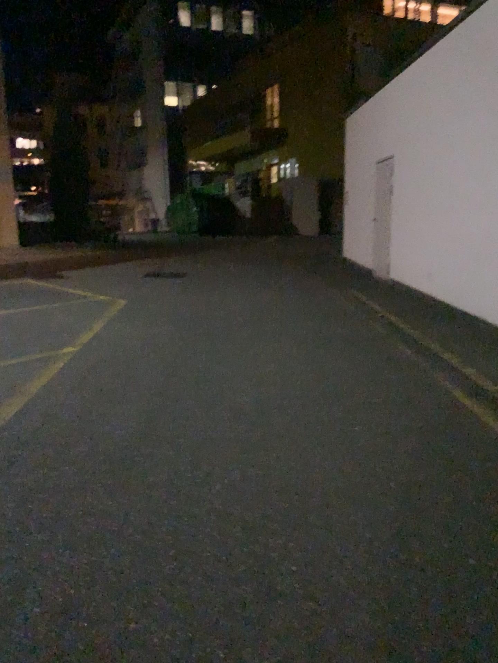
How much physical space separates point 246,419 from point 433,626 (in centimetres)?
198

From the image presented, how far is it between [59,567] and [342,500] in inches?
52.3

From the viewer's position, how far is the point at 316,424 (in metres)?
3.65

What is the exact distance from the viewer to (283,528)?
2482 mm

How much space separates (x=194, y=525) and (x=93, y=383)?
2.21 m

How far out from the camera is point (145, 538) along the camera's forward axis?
239 cm

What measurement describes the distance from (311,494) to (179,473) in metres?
0.72

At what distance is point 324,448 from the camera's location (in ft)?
10.9

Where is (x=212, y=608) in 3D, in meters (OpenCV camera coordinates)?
(-0.13, 1.02, 1.99)

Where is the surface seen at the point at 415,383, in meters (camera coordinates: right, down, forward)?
(1.35, 0.48, 4.47)

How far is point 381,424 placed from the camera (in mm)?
3656

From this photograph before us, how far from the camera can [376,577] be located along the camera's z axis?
7.09 ft

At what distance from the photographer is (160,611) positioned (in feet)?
6.48

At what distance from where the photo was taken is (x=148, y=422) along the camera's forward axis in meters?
3.67

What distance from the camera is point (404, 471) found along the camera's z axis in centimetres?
303

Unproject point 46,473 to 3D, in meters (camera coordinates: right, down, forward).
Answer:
(-1.07, 0.80, 2.96)

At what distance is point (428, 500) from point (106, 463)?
1713 millimetres

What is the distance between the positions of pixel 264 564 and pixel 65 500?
108 cm
